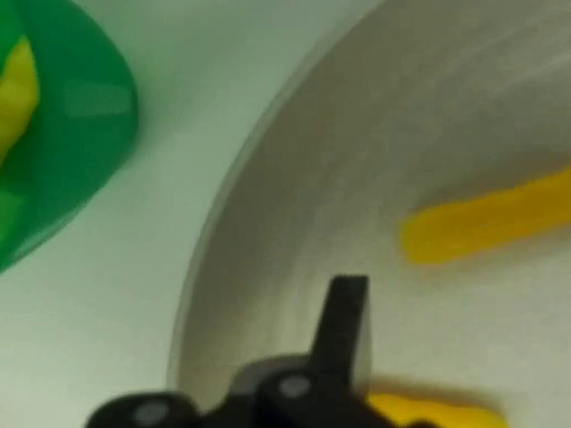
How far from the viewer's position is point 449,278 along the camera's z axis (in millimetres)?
207

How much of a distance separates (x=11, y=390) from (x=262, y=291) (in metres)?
0.08

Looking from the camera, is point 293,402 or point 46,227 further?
point 46,227

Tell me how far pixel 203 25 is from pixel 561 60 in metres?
0.09

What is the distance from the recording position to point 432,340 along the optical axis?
0.691 feet

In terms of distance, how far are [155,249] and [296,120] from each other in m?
0.06

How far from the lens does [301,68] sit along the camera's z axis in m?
0.18

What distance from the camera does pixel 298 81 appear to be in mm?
178

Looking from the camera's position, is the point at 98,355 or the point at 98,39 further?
the point at 98,355

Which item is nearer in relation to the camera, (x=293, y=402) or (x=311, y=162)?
(x=293, y=402)

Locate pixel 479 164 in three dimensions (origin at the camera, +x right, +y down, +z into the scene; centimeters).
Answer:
(4.9, -1.2, 20.2)

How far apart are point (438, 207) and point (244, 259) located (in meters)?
0.05

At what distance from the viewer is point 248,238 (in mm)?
195

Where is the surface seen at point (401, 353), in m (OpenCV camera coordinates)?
(0.030, 0.036, 0.212)

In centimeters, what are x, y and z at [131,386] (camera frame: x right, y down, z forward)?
(-4.1, 4.7, 23.5)

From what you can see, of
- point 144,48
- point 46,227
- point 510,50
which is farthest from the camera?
point 144,48

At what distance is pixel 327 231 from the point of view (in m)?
0.21

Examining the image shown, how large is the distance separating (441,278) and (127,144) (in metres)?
0.09

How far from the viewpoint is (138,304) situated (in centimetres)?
23.2

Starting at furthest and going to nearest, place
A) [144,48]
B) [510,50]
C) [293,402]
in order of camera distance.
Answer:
[144,48]
[510,50]
[293,402]

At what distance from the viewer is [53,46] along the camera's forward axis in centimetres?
15.1

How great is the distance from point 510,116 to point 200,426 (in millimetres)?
118

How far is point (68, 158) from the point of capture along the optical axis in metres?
0.16
